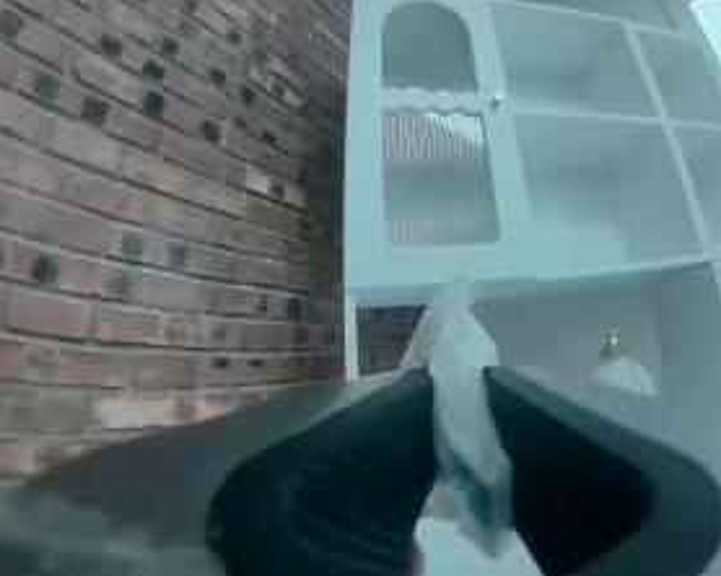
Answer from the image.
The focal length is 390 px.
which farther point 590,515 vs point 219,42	Point 219,42
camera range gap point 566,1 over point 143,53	560 mm
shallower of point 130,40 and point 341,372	Point 130,40
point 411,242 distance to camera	571 mm
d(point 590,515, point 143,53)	758 mm
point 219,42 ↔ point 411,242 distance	554 mm
